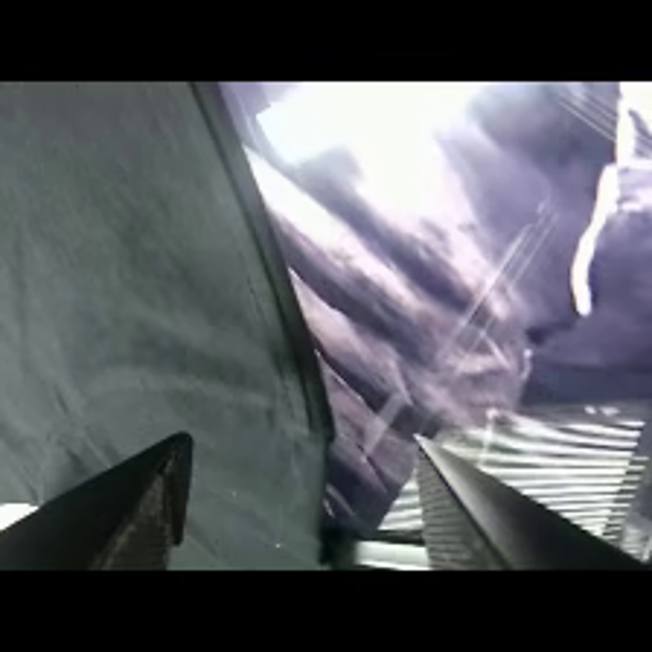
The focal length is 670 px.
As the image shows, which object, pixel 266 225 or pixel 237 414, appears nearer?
pixel 266 225

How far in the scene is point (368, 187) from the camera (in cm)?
15.0

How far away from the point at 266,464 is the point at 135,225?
10.1cm

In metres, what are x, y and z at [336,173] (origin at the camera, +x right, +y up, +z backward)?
(0.012, 0.043, -0.152)

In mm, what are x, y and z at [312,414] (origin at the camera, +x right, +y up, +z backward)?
(9, -17, -216)

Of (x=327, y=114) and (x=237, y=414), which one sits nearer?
(x=327, y=114)

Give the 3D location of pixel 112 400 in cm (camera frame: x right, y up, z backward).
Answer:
(-7.4, -1.6, -28.6)

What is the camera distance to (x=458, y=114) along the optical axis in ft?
0.420

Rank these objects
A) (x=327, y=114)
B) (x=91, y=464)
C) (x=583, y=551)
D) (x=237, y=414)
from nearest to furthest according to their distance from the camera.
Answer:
(x=583, y=551)
(x=327, y=114)
(x=237, y=414)
(x=91, y=464)

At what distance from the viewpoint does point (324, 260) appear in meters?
0.171

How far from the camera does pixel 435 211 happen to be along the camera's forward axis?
14.4 cm

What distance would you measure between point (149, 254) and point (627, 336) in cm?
13.7

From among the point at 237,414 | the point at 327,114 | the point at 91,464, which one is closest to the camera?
the point at 327,114

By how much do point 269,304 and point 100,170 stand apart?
64 millimetres

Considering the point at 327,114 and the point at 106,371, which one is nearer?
the point at 327,114

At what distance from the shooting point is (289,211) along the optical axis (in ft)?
0.549

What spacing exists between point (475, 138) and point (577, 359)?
0.176ft

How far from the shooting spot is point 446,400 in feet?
0.583

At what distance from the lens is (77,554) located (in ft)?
0.339

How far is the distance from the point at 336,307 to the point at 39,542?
10.1 centimetres

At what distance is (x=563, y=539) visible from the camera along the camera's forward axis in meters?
0.109

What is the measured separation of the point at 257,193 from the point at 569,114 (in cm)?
7.7

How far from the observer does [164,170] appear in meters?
0.183
